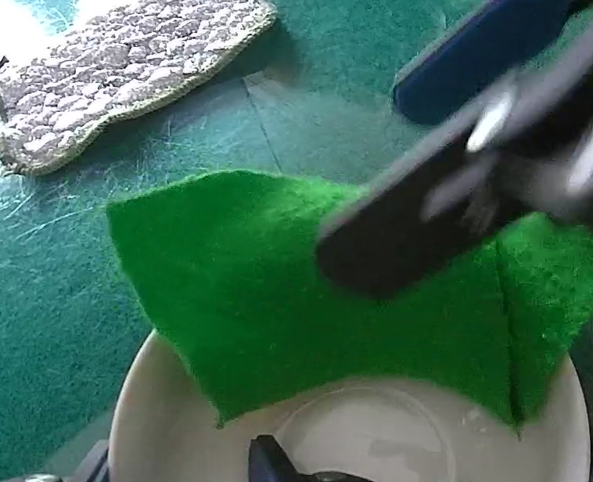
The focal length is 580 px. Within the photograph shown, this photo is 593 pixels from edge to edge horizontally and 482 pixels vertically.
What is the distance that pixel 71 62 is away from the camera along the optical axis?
11.51 inches

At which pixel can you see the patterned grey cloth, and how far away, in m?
(127,64), 0.286 m

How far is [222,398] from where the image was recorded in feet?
0.470

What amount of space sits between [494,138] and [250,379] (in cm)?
8.8

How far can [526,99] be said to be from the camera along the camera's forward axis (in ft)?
0.267

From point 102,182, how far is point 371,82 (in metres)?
0.128

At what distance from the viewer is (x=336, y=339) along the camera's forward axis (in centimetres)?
14.4

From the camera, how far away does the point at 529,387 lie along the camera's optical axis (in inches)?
5.30

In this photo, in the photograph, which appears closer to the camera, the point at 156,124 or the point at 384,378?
the point at 384,378

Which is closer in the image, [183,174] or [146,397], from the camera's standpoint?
[146,397]

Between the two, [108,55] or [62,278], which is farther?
[108,55]

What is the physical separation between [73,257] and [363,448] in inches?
5.88

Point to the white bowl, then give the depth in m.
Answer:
[390,439], 0.147 m

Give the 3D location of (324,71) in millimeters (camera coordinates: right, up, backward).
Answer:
(15, 78, -260)

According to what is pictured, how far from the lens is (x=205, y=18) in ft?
0.937

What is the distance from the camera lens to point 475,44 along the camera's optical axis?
0.114 meters

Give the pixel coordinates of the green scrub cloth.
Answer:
[339, 307]

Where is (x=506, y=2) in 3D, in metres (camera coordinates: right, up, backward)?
(0.044, 0.049, -0.106)

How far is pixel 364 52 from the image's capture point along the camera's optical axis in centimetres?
26.3

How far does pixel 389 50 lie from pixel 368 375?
0.545 ft
